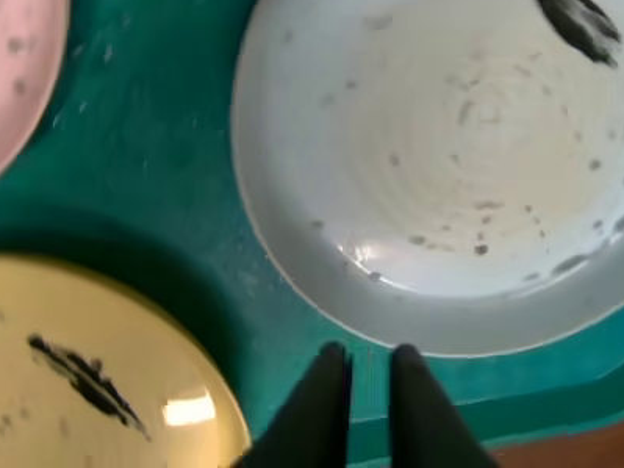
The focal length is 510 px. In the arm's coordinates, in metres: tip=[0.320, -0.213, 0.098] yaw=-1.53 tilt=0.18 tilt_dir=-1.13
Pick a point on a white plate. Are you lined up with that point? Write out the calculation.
White plate: pixel (487, 177)
Going straight down, the gripper lands at: (322, 178)
Error right in the picture ≈ 0.064 m
Error up in the picture ≈ -0.004 m
Picture right, in the arm's axes = (cos(yaw), sin(yaw)) = (cos(-1.53), sin(-1.53)) = (0.041, -0.999)
Picture up, in the arm's axes = (-sin(yaw), cos(yaw)) = (0.999, 0.041)
Move = error right · picture right + error up · picture up = 0.064 · (0.041, -0.999) + (-0.004) · (0.999, 0.041) = (-0.001, -0.064) m
Goal = tip + move = (0.320, -0.213) + (-0.001, -0.064) = (0.319, -0.277) m
Length of the move = √((-0.001)² + (-0.064)²) = 0.064 m
Lined up (within 0.02 m)? 0.064 ≥ 0.02, so no
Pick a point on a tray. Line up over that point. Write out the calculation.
Tray: pixel (114, 199)
Going straight down, the gripper lands at: (322, 178)
Error right in the picture ≈ -0.074 m
Error up in the picture ≈ -0.005 m
Picture right, in the arm's axes = (cos(yaw), sin(yaw)) = (cos(-1.53), sin(-1.53)) = (0.041, -0.999)
Picture up, in the arm's axes = (-sin(yaw), cos(yaw)) = (0.999, 0.041)
Move = error right · picture right + error up · picture up = -0.074 · (0.041, -0.999) + (-0.005) · (0.999, 0.041) = (-0.008, 0.074) m
Goal = tip + move = (0.320, -0.213) + (-0.008, 0.074) = (0.312, -0.139) m
Length of the move = √((-0.008)² + 0.074²) = 0.074 m
Lined up before the move (within 0.02 m)? 0.074 ≥ 0.02, so no
